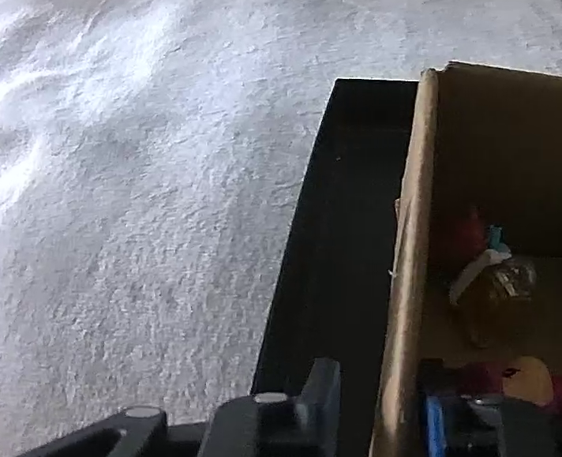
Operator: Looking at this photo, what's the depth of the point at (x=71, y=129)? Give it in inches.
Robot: Around 15.9 inches
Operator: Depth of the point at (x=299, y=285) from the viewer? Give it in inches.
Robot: Around 9.9 inches
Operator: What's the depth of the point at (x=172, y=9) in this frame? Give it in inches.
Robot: Around 21.8 inches
